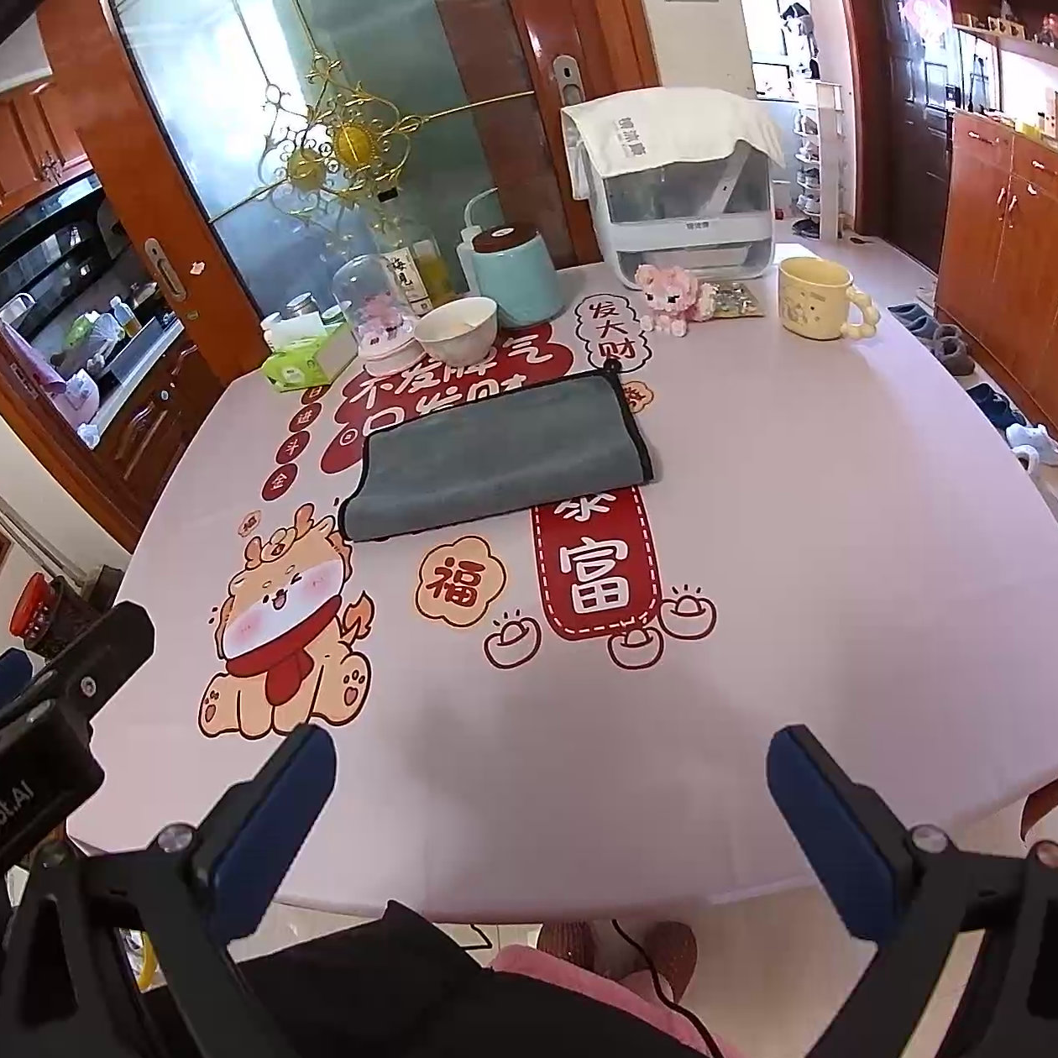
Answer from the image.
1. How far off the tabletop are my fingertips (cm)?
21.0 centimeters
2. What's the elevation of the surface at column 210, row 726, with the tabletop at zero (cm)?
0.0 centimeters
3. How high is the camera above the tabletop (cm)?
33.5 centimeters
